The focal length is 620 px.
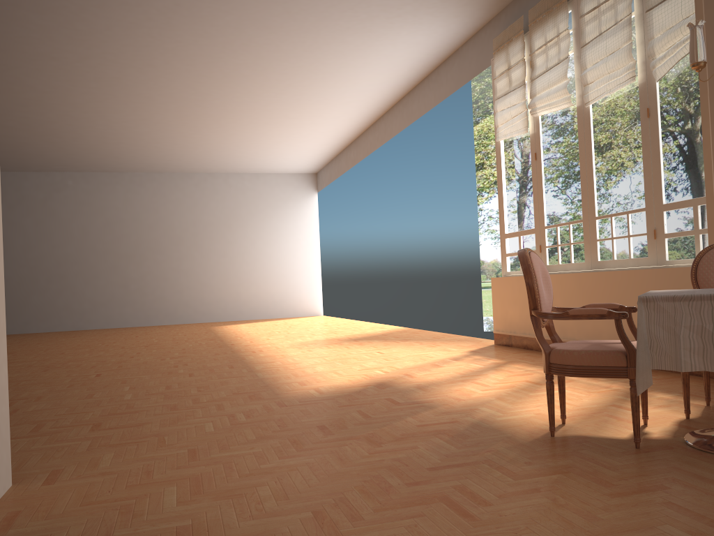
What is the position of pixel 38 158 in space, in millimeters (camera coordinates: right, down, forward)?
(-7188, -2644, 13932)

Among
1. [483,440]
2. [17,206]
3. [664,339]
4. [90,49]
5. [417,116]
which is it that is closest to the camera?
[664,339]

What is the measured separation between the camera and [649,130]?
507 cm

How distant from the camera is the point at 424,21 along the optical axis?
25.1 feet

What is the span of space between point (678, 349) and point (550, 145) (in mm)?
4337

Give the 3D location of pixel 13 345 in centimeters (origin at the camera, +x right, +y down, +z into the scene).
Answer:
(-618, 126, 1112)

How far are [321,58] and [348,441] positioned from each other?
6833 millimetres

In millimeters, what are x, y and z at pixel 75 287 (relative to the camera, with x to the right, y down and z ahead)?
(-7092, 311, 15585)

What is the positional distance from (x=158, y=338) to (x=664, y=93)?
9035 millimetres

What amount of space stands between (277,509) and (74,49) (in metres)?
7.69

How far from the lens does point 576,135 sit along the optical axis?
601 centimetres

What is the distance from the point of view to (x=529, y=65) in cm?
672

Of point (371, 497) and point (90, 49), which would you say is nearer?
point (371, 497)

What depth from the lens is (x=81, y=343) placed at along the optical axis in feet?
36.1

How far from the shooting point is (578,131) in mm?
5963

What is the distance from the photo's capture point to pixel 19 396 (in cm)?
508

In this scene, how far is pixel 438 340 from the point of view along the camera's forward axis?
8.31 m

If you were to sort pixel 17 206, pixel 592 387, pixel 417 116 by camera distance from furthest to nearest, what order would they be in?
1. pixel 17 206
2. pixel 417 116
3. pixel 592 387

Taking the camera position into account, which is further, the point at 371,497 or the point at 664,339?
the point at 664,339

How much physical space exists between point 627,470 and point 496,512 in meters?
0.71

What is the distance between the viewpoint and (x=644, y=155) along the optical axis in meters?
5.14

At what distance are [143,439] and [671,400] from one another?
307cm

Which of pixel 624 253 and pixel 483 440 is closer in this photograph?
pixel 483 440
